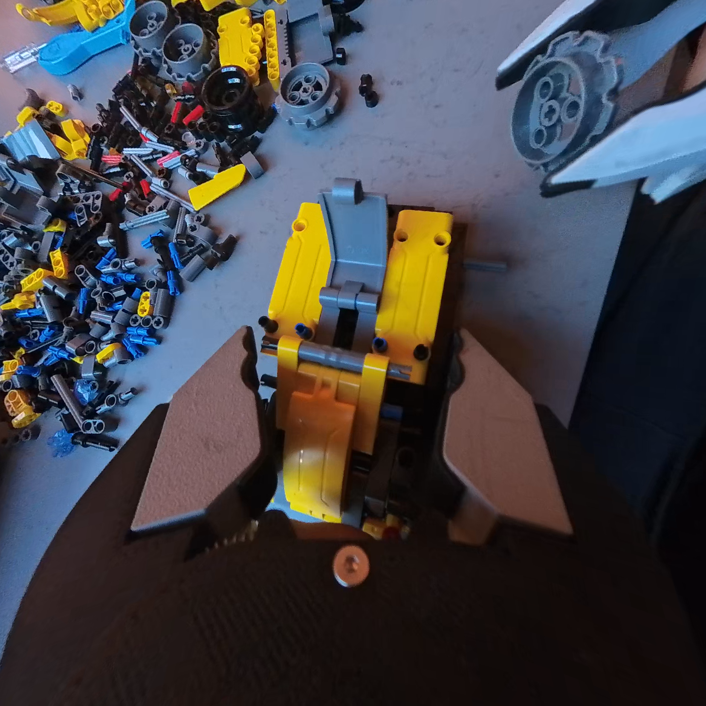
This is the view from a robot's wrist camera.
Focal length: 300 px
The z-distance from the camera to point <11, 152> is 216 mm.
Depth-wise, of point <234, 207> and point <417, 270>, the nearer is point <417, 270>.
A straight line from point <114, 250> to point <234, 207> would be 82 mm long.
